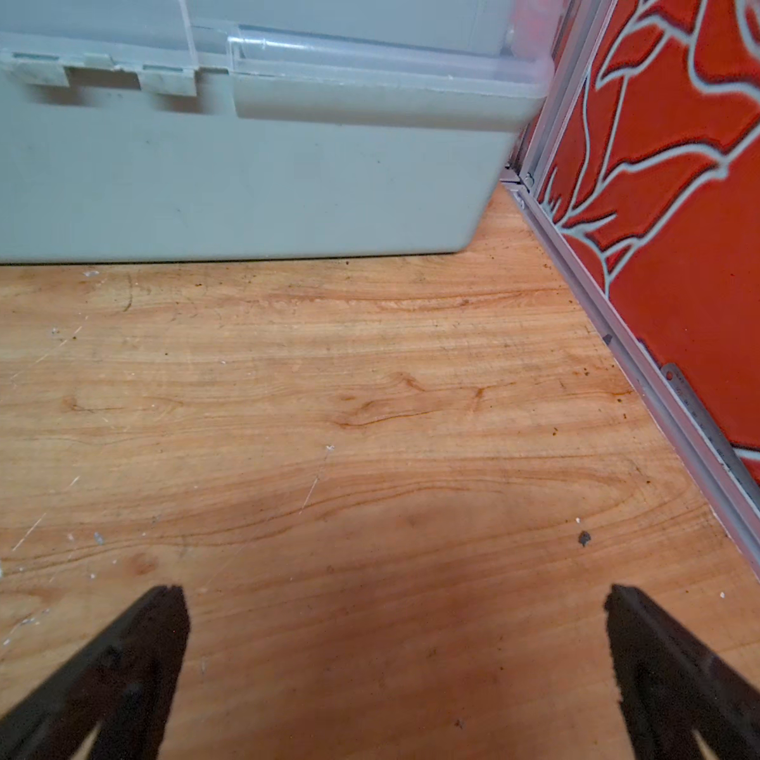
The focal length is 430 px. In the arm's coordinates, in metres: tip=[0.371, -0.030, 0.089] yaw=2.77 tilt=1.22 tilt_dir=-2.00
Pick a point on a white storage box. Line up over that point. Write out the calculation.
White storage box: pixel (21, 130)
Where the gripper would land: (372, 683)
Gap right in the image ≈ -0.172 m
Gap up in the image ≈ 0.170 m
Image right, in the arm's axes = (cos(yaw), sin(yaw)) = (cos(2.77), sin(2.77)) = (-0.932, 0.363)
Image up, in the arm's axes = (-sin(yaw), cos(yaw)) = (-0.363, -0.932)
Move = gap right × image right + gap up × image up = -0.172 × (-0.932, 0.363) + 0.170 × (-0.363, -0.932) = (0.099, -0.221) m
New position = tip + move = (0.371, -0.030) + (0.099, -0.221) = (0.470, -0.251) m
Distance to move = √(0.099² + (-0.221)²) = 0.242 m
Lined up before the move (within 0.02 m)? 0.242 ≥ 0.02, so no
